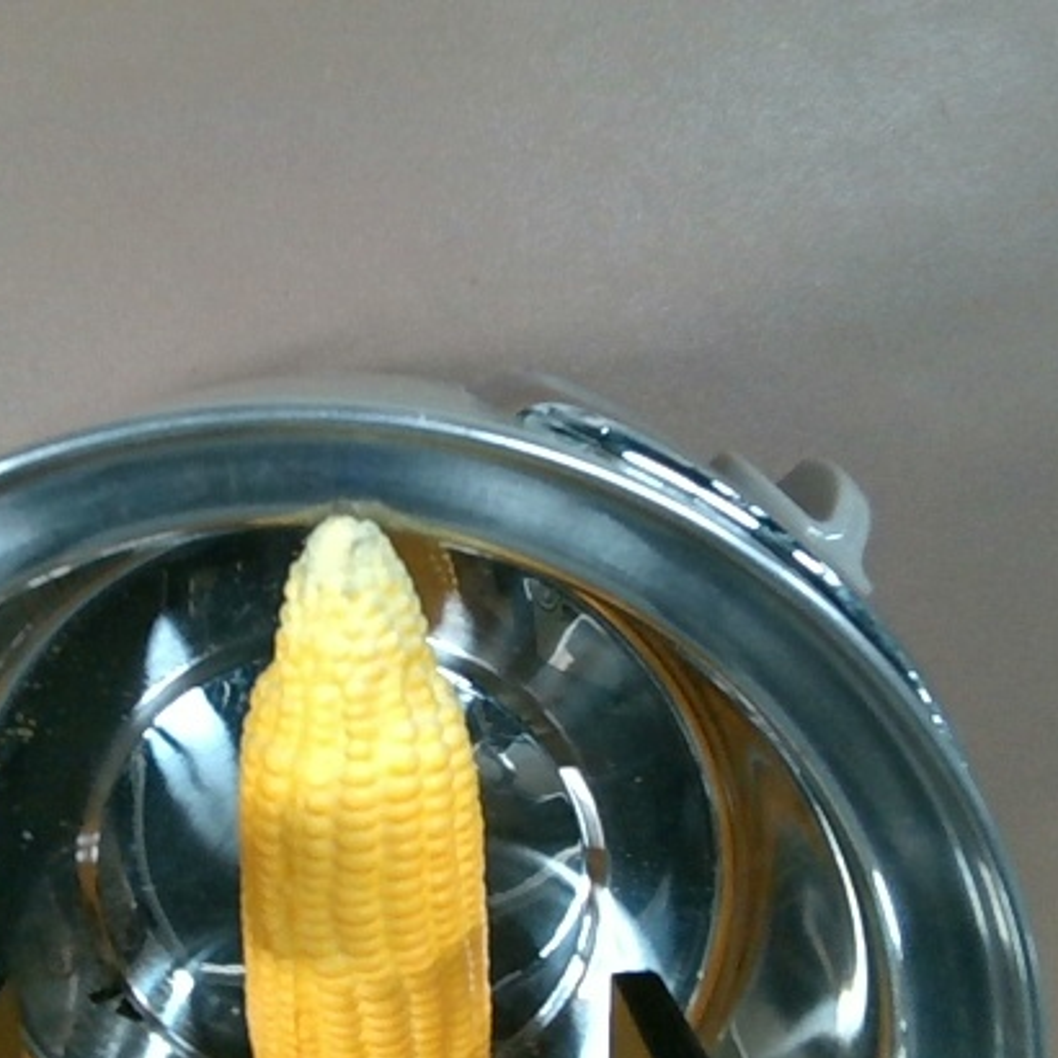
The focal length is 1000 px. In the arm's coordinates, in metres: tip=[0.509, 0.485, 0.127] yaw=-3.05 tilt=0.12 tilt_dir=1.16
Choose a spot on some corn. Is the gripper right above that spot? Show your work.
Corn: at (365, 966)
Where the gripper would land: (327, 948)
Gap right in the picture: about 0.006 m
Gap up in the picture: about -0.004 m
Picture right, in the arm's axes = (cos(yaw), sin(yaw)) = (cos(-3.05), sin(-3.05)) = (-0.996, -0.091)
Picture up, in the arm's axes = (-sin(yaw), cos(yaw)) = (0.091, -0.996)
Move = gap right * picture right + gap up * picture up = 0.006 * (-0.996, -0.091) + (-0.004) * (0.091, -0.996) = (-0.006, 0.003) m
Goal = tip + move = (0.509, 0.485) + (-0.006, 0.003) = (0.503, 0.488) m
Distance to move = sqrt((-0.006)^2 + 0.003^2) = 0.007 m
Lined up (within 0.02 m)? 0.007 < 0.02, so yes
